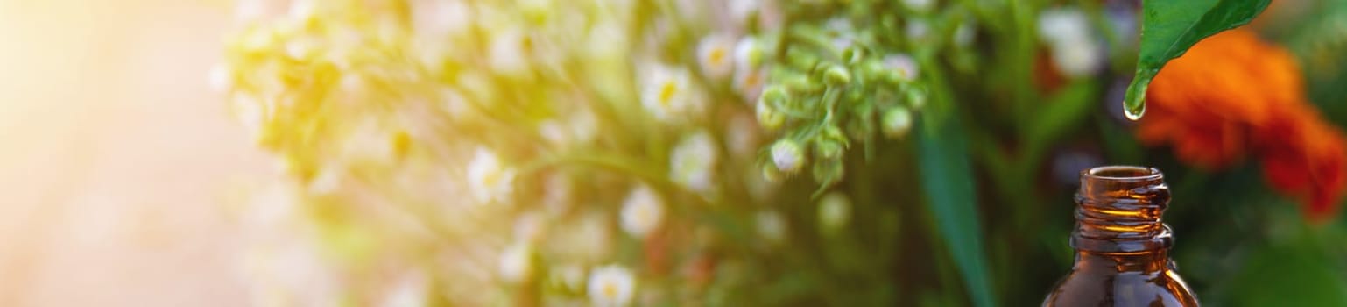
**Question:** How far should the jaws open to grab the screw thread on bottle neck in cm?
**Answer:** approximately 1.7 cm

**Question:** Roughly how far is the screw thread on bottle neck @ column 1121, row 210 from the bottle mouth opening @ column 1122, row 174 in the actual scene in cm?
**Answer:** approximately 1.1 cm

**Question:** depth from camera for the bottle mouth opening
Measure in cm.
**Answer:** approximately 29.9 cm

